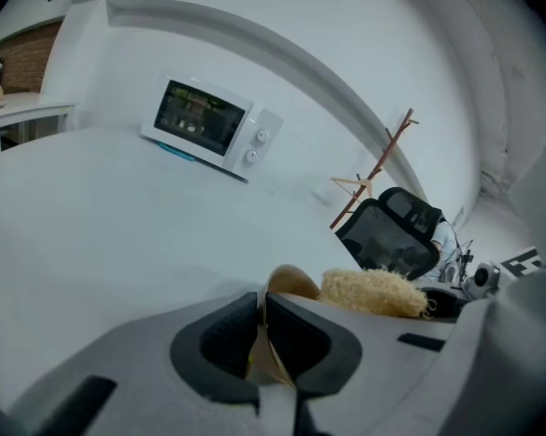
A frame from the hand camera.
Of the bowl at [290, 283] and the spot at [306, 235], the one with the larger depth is the spot at [306, 235].
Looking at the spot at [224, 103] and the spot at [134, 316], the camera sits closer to the spot at [134, 316].
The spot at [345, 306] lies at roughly 11.9 centimetres from the camera.
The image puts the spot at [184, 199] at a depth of 25.6 centimetres.
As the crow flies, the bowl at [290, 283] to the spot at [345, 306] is 6.0 centimetres.
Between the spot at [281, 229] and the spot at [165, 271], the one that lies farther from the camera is the spot at [281, 229].
